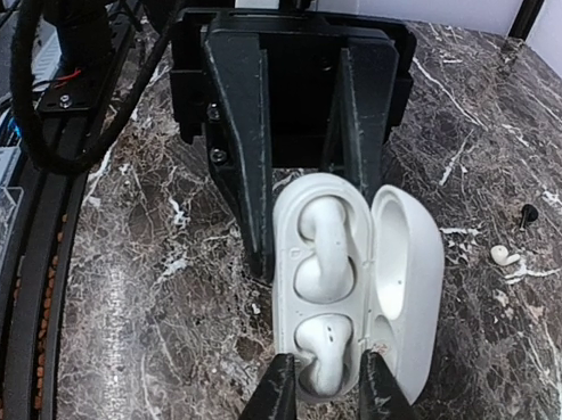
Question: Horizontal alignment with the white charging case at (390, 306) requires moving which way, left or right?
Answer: Right.

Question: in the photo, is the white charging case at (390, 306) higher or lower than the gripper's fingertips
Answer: Higher.

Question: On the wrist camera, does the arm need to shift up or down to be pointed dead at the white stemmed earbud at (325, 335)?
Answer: Up.

